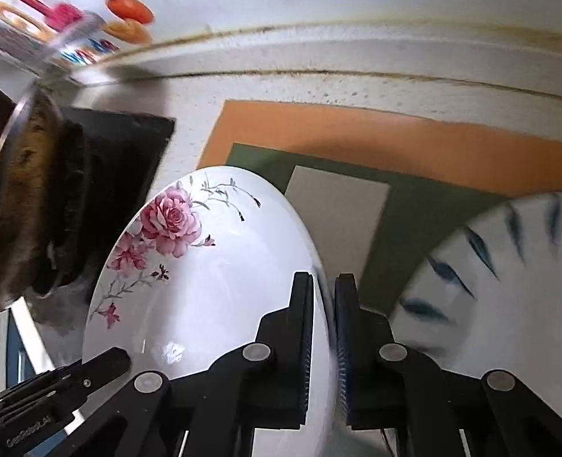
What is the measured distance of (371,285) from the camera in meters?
0.199

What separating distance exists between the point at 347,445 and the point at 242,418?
0.531 feet

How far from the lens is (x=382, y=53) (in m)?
0.195

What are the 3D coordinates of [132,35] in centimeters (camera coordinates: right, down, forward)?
(-16.5, -19.7, 30.9)

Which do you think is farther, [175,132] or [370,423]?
[175,132]

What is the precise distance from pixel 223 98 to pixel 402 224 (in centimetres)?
20.6

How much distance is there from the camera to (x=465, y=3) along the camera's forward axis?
134 millimetres

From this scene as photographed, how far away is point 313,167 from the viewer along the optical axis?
238 mm

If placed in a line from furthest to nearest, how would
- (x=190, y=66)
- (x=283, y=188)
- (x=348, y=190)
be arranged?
1. (x=190, y=66)
2. (x=283, y=188)
3. (x=348, y=190)

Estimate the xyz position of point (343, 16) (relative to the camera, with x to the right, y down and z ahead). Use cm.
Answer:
(3.6, -13.2, 18.8)

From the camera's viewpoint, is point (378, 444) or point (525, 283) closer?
point (525, 283)

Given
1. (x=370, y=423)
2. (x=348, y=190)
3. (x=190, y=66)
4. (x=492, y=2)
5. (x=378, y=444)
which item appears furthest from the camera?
(x=190, y=66)

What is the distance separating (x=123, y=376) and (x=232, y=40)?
0.892ft

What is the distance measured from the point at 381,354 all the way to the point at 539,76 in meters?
0.176

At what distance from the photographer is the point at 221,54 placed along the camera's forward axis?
0.904 ft

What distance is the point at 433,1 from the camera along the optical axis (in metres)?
0.144

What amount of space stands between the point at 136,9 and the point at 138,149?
0.539 feet

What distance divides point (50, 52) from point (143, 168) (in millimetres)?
321

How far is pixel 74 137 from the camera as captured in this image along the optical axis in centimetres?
38.7

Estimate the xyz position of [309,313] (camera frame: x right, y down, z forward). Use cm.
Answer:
(0.8, 2.5, 10.0)

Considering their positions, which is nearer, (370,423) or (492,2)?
(370,423)

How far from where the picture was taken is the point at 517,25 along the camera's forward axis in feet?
0.424

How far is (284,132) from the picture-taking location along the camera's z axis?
0.846 feet
